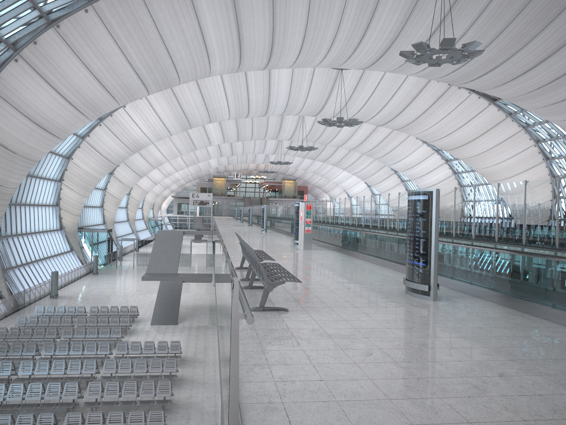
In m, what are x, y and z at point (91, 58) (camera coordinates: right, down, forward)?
(-10.20, -8.20, 26.11)

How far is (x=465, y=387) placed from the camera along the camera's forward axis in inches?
161

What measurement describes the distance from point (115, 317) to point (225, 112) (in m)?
27.8

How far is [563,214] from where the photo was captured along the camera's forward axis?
8.92m

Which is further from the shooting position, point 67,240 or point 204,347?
point 67,240

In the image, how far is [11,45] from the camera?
23478mm

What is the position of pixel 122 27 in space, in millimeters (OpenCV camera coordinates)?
(-8243, -9525, 25251)

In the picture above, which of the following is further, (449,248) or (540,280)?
(449,248)

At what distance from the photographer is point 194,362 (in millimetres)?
20551

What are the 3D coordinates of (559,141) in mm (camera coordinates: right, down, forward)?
(25769, -6616, 45658)

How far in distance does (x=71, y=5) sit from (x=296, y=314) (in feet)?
73.6

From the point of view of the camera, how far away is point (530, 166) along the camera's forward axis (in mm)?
50546

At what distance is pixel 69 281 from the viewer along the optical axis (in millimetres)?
41086

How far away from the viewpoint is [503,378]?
14.2 feet

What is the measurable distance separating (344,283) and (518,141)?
45572 mm

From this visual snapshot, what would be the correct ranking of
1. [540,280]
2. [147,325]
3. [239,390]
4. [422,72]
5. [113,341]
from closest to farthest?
[239,390] → [540,280] → [113,341] → [147,325] → [422,72]

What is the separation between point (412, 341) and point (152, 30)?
81.3ft

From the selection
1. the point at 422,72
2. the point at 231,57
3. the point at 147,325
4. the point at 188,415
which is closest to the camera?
the point at 188,415

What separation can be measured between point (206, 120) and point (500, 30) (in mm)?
29001

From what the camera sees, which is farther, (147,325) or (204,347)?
(147,325)

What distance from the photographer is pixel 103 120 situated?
42420mm

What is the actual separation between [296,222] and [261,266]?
13899mm

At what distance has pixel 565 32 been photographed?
28.9 metres
